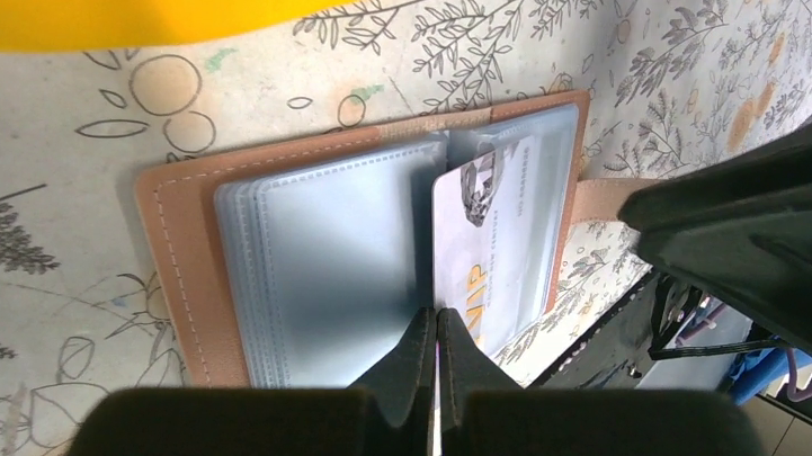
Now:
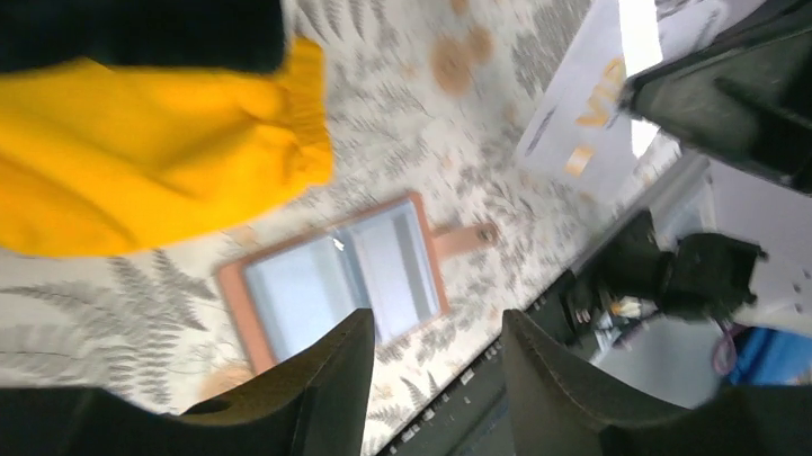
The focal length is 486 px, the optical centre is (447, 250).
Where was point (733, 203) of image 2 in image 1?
out of view
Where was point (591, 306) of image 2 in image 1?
[682, 300]
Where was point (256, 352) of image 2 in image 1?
hidden
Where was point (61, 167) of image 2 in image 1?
out of view
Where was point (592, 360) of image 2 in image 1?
[653, 364]
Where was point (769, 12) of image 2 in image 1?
moved
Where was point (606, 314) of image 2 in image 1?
[689, 310]
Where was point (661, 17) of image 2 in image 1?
out of view
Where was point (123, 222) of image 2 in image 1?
out of view
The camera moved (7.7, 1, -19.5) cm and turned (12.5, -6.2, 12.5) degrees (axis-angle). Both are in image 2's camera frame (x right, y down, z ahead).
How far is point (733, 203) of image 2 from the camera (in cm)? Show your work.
Match in image 1: out of view, so can't triangulate
Estimated depth ≈ 75.6 cm
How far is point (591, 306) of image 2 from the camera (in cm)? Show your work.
Match in image 1: (682, 300)
Lens distortion: small
Corrected for the turn = (682, 300) rotated by (-12.5, 6.2, -12.5) degrees = (779, 352)
Shift in x = 779 - 591 = 188 px
Pixels from centre = 779 - 447 = 332 px
Depth = (focal length · move right - pixels from centre · move ahead) / shift = (486 · 7.7 - 332 · (-19.5)) / 188 = (3742.2 - (-6474)) / 188 = 10216.2 / 188 = 54.3 cm
